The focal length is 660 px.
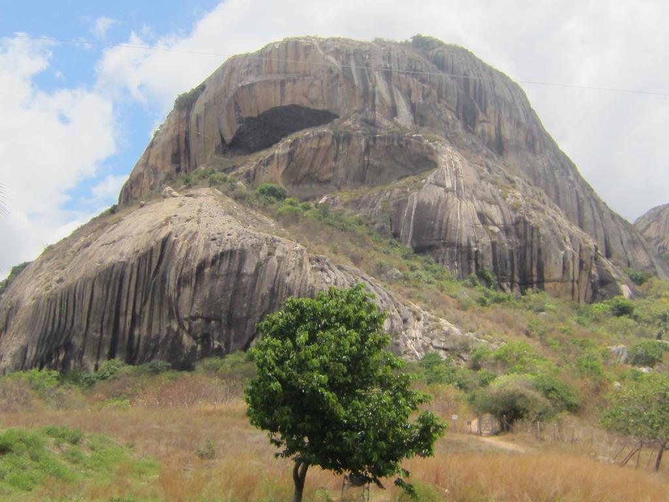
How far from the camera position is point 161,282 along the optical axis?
34531mm

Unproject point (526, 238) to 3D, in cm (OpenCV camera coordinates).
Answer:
(1655, -110, 5672)

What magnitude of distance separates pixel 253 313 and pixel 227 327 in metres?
1.45

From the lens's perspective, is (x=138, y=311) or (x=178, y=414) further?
(x=138, y=311)

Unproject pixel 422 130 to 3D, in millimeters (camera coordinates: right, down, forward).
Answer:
(8793, -12062, 66000)

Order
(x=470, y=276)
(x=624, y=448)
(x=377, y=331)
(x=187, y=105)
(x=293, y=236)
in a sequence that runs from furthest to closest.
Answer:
1. (x=187, y=105)
2. (x=470, y=276)
3. (x=293, y=236)
4. (x=624, y=448)
5. (x=377, y=331)

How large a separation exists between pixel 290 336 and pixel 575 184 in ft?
244

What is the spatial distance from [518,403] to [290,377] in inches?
629

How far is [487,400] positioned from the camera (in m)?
25.7

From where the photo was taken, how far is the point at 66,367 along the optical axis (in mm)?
34125

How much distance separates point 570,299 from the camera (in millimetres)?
55219

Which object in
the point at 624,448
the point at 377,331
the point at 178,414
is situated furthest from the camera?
the point at 178,414

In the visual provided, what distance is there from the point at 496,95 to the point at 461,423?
60.6m

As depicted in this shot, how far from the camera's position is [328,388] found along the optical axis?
38.9 feet

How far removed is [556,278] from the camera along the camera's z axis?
5622cm

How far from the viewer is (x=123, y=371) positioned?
31.6 m

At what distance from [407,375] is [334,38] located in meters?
62.4

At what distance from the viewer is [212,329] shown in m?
33.3

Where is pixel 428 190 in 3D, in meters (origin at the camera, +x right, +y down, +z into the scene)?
(7.94, -5.12, 55.84)

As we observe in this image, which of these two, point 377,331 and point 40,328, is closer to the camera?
point 377,331

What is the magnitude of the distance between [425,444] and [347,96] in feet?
184

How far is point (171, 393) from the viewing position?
1118 inches

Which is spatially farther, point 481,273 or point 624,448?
point 481,273
